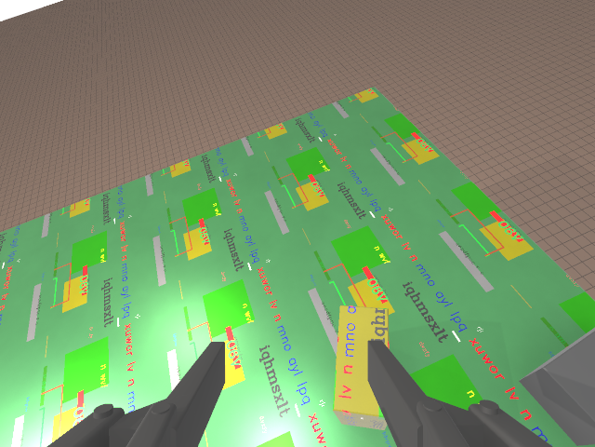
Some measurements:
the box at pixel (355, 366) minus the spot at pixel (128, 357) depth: -0.13 metres
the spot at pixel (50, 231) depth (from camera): 0.48 metres
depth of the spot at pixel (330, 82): 1.75 metres
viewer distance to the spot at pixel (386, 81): 1.67 metres
